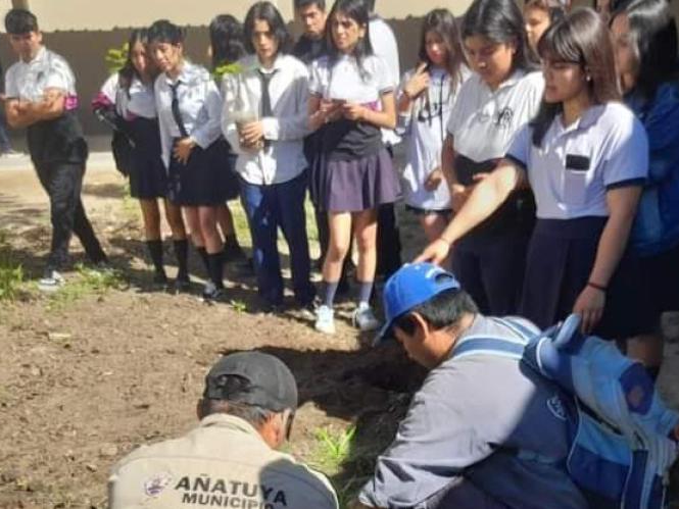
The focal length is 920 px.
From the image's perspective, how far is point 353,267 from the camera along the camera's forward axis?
6203mm

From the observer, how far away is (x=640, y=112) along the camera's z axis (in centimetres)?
313

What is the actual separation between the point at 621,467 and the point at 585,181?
1185mm

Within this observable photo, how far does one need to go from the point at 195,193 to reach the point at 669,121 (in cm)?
329

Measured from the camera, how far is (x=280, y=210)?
5385 millimetres

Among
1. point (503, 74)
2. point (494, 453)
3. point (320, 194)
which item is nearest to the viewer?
point (494, 453)

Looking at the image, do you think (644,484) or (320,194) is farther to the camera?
(320,194)

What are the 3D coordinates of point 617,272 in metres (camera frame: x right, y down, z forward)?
(0.96, 0.06, 3.11)

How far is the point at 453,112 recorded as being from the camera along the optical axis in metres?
4.01

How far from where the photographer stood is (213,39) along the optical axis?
546 cm

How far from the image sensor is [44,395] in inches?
183

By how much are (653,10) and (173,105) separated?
321 centimetres

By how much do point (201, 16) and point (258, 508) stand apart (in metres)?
10.8

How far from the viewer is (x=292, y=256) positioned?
18.1ft

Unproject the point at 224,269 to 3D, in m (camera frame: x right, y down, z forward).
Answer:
(-0.81, 0.11, 6.53)

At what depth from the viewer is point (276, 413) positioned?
214cm

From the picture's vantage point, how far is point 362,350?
4922 mm

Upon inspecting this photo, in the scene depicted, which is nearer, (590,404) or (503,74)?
(590,404)

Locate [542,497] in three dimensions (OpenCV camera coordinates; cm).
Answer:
(49, 59, 219)

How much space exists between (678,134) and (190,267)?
435 centimetres

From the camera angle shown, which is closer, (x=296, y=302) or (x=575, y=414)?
(x=575, y=414)

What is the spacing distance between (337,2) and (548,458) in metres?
3.28

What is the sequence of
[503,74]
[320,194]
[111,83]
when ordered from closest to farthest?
[503,74]
[320,194]
[111,83]
